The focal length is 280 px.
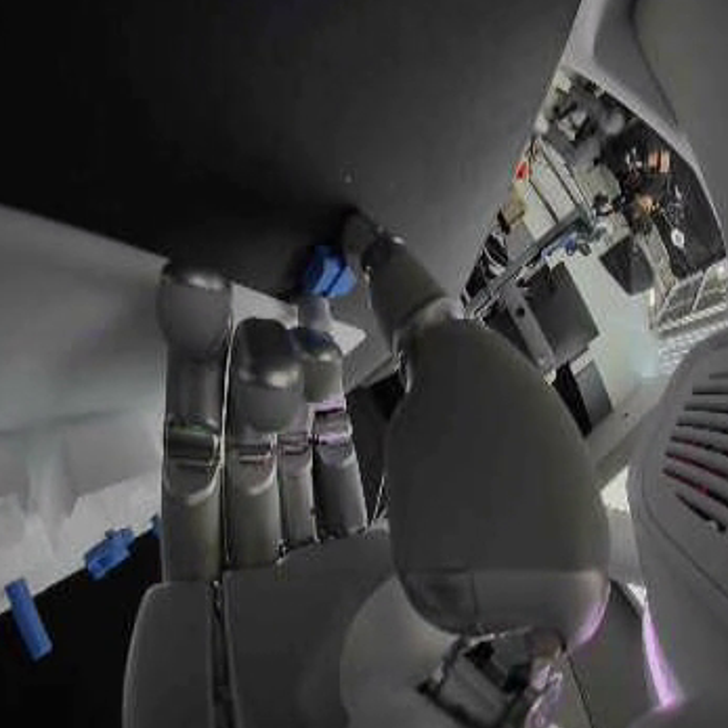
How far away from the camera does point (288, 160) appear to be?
0.065 metres

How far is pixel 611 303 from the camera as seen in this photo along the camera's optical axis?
2029 millimetres

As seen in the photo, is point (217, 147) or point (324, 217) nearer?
point (217, 147)

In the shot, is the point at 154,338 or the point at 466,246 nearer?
the point at 154,338

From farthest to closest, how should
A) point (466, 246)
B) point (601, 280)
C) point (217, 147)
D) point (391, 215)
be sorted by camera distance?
point (601, 280) → point (466, 246) → point (391, 215) → point (217, 147)

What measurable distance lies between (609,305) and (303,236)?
307.1 cm

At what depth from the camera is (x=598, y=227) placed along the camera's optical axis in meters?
0.766

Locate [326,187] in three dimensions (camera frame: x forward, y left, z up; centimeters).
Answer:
(8.3, 1.2, 4.5)

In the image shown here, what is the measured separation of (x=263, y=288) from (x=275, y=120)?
57 mm

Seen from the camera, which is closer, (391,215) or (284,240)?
(284,240)

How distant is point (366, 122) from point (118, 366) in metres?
0.098

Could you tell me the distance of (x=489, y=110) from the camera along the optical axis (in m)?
0.098

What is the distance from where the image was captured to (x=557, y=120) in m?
1.517

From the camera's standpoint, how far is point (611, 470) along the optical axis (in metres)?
1.658

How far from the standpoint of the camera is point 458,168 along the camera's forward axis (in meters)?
0.127

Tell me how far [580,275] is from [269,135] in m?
2.978

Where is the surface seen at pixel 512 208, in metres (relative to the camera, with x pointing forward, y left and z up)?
(1.017, -0.621, 0.524)

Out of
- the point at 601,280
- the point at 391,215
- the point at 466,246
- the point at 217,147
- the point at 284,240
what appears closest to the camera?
the point at 217,147

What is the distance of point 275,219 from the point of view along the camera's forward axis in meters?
0.080

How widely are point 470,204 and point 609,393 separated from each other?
9.973ft

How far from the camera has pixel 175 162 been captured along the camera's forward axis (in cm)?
4.5

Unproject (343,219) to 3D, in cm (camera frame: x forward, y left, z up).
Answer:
(10.4, 0.8, 4.5)

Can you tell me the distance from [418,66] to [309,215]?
51 millimetres
